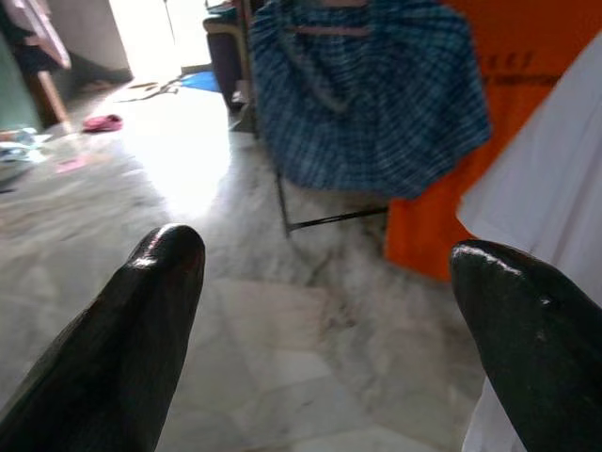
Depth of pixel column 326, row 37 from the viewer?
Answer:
roughly 64.3 centimetres
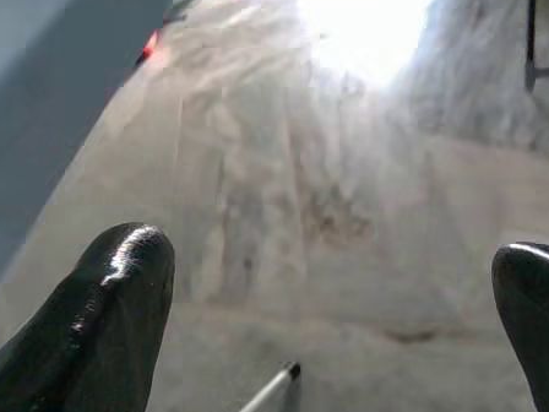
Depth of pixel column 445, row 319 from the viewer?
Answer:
roughly 80.9 centimetres
